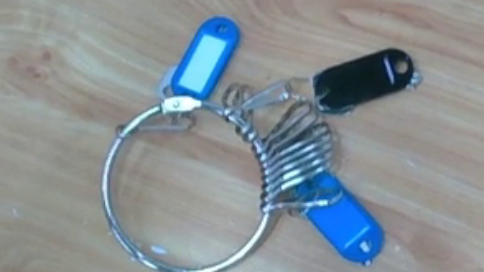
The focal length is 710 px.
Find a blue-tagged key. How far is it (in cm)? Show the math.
Pixel: (344, 220)
Opposite edges: (307, 183), (376, 256)
Size in the image = sqrt((376 - 307)^2 + (256 - 183)^2) = 100 px
Physical size: about 4.7 cm
Depth = focal length * physical size / size in the image = 710 * 4.7 / 100 = 33.4 cm
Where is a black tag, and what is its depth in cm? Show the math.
Pixel: (379, 75)
Opposite edges: (316, 97), (413, 64)
Size in the image = sqrt((413 - 316)^2 + (97 - 64)^2) = 102 px
Physical size: about 4.9 cm
Depth = focal length * physical size / size in the image = 710 * 4.9 / 102 = 34.1 cm
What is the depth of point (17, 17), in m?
0.381
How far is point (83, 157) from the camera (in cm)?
35.8
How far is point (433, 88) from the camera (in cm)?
34.1
